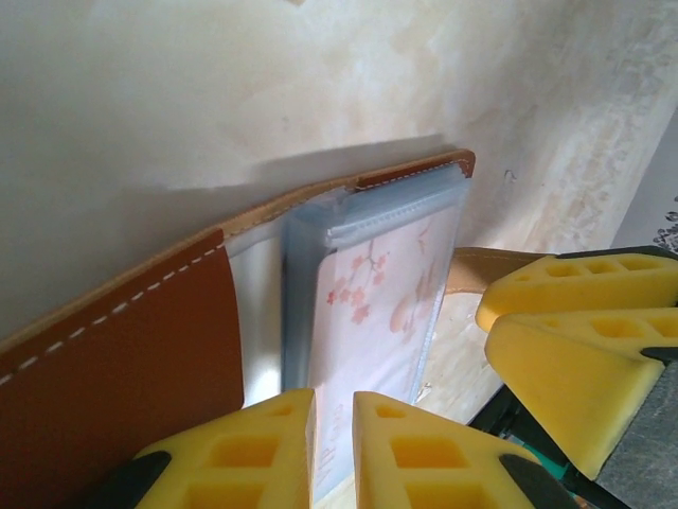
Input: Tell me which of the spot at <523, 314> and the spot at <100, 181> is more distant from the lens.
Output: The spot at <523, 314>.
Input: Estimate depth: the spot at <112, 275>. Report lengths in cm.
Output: 7.0 centimetres.
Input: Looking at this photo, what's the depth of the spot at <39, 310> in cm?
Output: 6.4 centimetres.
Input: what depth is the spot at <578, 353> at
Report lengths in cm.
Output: 10.1 centimetres.
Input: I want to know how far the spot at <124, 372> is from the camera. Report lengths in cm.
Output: 6.4 centimetres.
